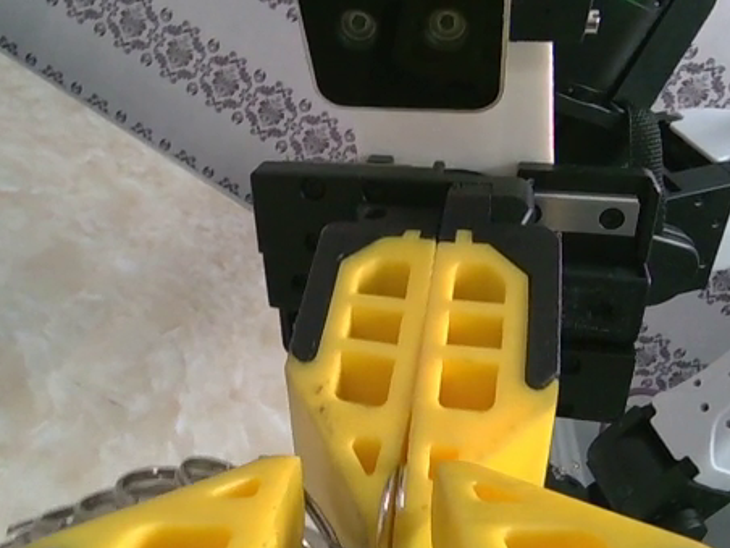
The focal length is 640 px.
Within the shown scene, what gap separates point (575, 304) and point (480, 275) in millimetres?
45

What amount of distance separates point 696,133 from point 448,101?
188 mm

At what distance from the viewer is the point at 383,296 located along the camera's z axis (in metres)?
0.129

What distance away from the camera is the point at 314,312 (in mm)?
129

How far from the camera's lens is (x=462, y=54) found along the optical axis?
0.426ft

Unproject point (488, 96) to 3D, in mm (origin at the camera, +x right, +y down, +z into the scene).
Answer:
(27, -38, 137)

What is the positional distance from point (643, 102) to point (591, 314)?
103mm

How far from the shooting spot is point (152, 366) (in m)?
0.438

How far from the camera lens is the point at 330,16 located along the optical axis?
127 millimetres

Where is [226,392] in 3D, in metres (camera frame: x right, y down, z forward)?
(-0.099, 0.085, 0.460)

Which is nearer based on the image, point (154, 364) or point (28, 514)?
point (28, 514)

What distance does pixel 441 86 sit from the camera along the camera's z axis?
0.449ft

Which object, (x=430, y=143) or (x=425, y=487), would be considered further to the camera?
(x=430, y=143)

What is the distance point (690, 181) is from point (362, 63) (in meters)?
0.172

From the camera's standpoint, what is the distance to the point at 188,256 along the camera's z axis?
55.2 cm

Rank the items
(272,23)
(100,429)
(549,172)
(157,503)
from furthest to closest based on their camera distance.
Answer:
(272,23) > (100,429) > (549,172) > (157,503)

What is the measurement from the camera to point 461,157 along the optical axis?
167mm
